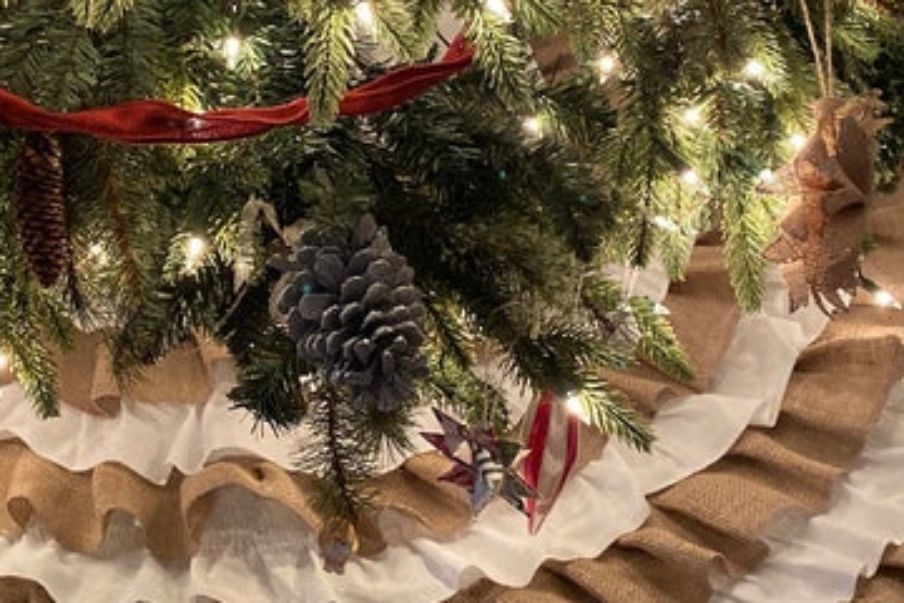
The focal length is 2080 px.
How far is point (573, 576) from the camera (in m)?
1.511
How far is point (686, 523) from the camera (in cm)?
155.8
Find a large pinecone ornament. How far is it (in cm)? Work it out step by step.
Location: (355, 315)
Opposite edges: (315, 229), (400, 408)
Size in pixels = sqrt((400 - 315)^2 + (408 - 229)^2) = 198 px
Real size ≈ 11.0 cm
Depth = focal length * real size / size in pixels = 2080 * 11.0 / 198 = 115.6 cm
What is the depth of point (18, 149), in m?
1.223
